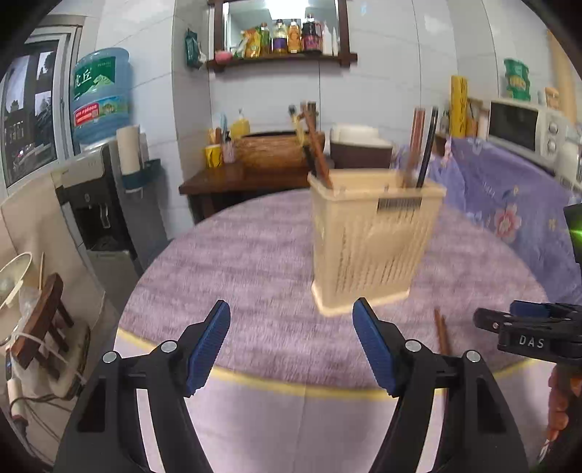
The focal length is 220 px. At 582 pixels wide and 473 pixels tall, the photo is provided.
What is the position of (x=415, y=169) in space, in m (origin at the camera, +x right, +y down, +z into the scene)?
(0.149, -0.090, 0.228)

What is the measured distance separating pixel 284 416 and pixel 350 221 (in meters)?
0.188

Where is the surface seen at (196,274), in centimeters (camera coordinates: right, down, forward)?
(-15.2, 4.7, 33.3)

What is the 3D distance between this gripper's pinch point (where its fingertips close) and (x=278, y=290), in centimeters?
17.4

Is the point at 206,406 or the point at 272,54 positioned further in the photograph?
the point at 272,54

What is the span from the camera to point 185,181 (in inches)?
33.12

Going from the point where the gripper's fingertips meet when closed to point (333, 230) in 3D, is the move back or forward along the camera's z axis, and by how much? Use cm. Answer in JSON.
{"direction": "forward", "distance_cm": 6.5}

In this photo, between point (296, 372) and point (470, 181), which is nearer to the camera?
point (296, 372)

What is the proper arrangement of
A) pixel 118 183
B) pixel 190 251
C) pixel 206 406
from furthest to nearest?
pixel 118 183, pixel 190 251, pixel 206 406

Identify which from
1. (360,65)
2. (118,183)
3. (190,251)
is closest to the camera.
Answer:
(190,251)

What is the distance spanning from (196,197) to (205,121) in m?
0.422

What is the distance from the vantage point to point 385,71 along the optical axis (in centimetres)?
85.6

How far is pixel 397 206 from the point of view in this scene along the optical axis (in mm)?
189

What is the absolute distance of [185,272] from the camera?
33.5cm

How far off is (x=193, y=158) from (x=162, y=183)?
0.598 ft

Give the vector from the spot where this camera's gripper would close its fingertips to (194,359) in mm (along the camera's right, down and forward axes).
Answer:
(-35, 8, -62)

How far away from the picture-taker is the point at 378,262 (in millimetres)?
228

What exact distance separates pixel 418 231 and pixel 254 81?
1.149 m

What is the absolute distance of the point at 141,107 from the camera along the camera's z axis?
0.638 m

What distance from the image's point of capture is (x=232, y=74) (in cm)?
90.2

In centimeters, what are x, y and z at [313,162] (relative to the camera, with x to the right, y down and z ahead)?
(2.1, -8.0, 20.8)

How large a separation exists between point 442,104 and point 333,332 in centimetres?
143.2

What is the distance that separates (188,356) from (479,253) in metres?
0.501

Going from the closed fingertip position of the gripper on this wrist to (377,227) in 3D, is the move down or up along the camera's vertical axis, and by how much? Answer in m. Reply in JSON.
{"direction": "up", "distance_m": 0.051}

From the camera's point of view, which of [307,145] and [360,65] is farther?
[360,65]

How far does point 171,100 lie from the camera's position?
2.104 feet

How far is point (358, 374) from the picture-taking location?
7.59 inches
